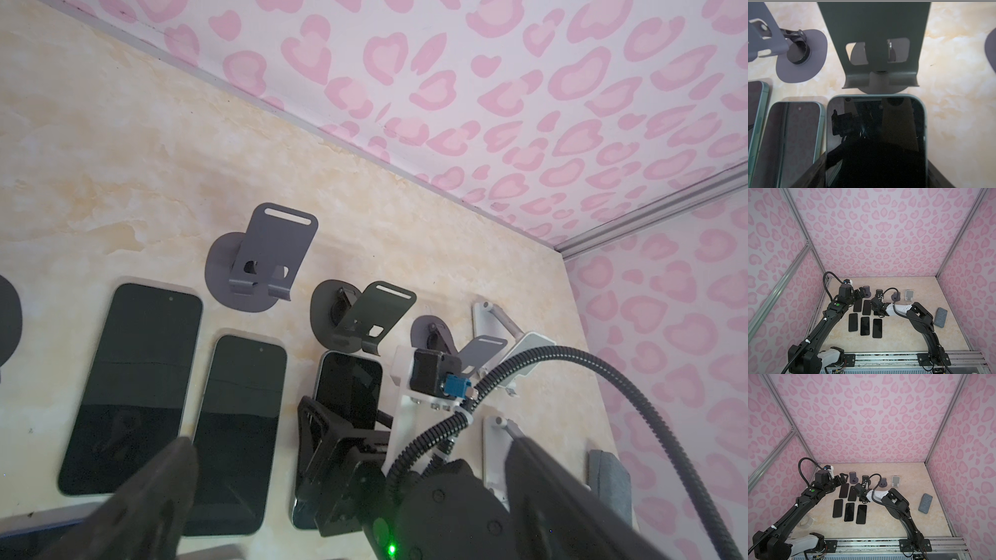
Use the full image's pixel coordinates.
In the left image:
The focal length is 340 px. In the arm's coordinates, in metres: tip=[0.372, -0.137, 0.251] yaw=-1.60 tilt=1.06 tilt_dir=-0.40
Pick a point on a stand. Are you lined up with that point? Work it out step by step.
Stand: pixel (381, 311)
Going straight down, the gripper lands at: (187, 455)
Error right in the image ~ 0.143 m
Error up in the image ~ 0.118 m
Image right, in the arm's axes = (cos(yaw), sin(yaw)) = (cos(-1.60), sin(-1.60)) = (-0.029, -1.000)
Image up, in the arm's axes = (-sin(yaw), cos(yaw)) = (1.000, -0.029)
Move = error right * image right + error up * image up = 0.143 * (-0.029, -1.000) + 0.118 * (1.000, -0.029) = (0.114, -0.146) m
Target = tip + move = (0.372, -0.137) + (0.114, -0.146) = (0.486, -0.283) m
Length of the move = sqrt(0.114**2 + (-0.146)**2) = 0.185 m
Lined up (within 0.02 m)? 0.185 >= 0.02, so no
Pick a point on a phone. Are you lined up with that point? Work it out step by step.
Phone: pixel (349, 396)
Going straight down, the gripper lands at: (187, 455)
Error right in the image ~ 0.145 m
Error up in the image ~ 0.050 m
Image right, in the arm's axes = (cos(yaw), sin(yaw)) = (cos(-1.60), sin(-1.60)) = (-0.029, -1.000)
Image up, in the arm's axes = (-sin(yaw), cos(yaw)) = (1.000, -0.029)
Move = error right * image right + error up * image up = 0.145 * (-0.029, -1.000) + 0.050 * (1.000, -0.029) = (0.046, -0.146) m
Target = tip + move = (0.372, -0.137) + (0.046, -0.146) = (0.418, -0.283) m
Length of the move = sqrt(0.046**2 + (-0.146)**2) = 0.153 m
Lined up (within 0.02 m)? 0.153 >= 0.02, so no
